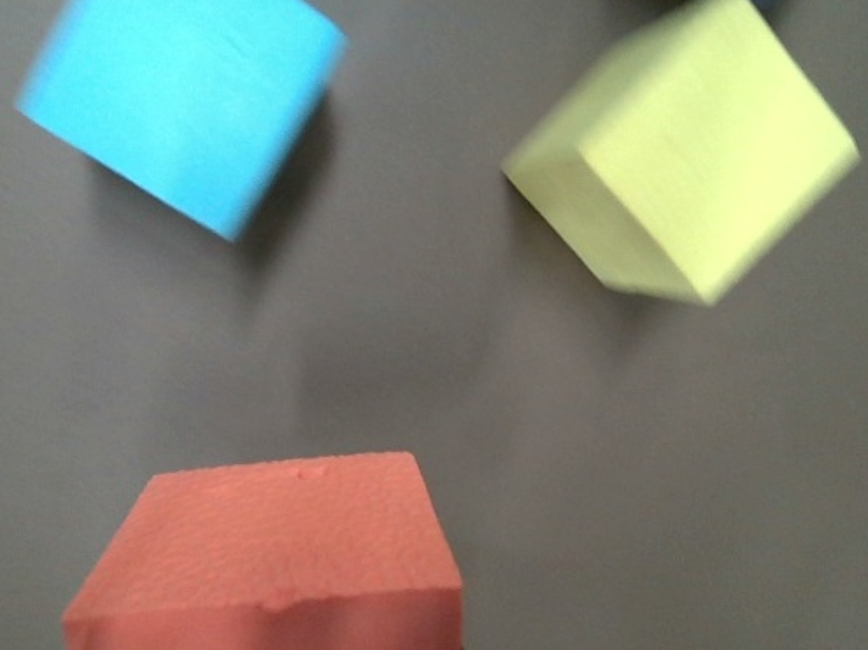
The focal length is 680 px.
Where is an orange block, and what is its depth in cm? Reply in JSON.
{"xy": [263, 622], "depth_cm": 9.8}
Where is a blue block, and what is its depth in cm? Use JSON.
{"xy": [183, 70], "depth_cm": 16.7}
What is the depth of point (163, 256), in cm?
23.3
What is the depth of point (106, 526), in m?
0.25
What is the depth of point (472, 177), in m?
0.24
